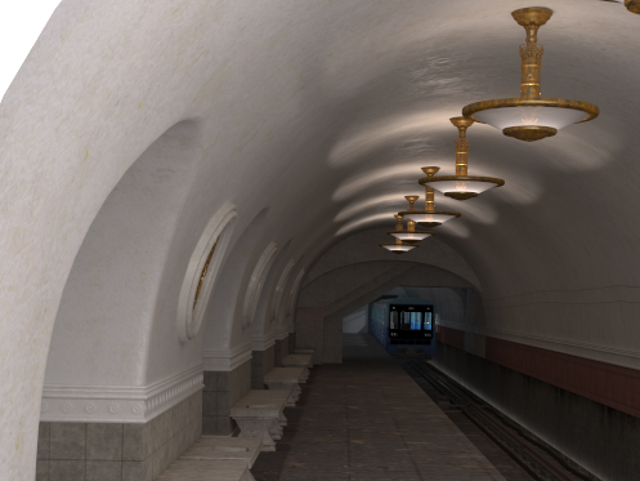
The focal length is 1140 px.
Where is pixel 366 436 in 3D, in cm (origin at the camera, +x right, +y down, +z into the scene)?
(64, 270, 1562)

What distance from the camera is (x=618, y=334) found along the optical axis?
1710 cm

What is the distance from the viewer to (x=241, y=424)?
1397 centimetres

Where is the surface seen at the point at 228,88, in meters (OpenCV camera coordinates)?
(-0.52, -0.87, 6.61)

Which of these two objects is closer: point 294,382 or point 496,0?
point 496,0

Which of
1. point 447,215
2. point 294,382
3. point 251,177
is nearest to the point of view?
point 251,177

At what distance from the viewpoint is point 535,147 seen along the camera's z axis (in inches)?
567

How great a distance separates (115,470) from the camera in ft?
25.8

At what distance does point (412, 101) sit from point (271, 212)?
231 cm

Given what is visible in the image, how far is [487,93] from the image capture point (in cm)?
1176

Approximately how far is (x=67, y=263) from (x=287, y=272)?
16.0m

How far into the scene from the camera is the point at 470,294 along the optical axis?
123ft

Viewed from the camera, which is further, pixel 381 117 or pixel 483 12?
pixel 381 117

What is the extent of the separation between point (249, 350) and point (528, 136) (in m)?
9.15

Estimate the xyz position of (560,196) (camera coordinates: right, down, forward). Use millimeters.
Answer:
(3484, -632, 16435)

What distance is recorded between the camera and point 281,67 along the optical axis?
287 inches

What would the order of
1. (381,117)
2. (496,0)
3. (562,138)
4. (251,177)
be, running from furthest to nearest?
(562,138), (381,117), (251,177), (496,0)

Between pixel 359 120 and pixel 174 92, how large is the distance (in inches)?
245

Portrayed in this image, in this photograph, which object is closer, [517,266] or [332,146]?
[332,146]

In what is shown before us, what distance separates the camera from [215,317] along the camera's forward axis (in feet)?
45.6

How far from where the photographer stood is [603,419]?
60.6 ft

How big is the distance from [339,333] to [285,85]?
1074 inches

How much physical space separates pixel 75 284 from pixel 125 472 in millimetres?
1339
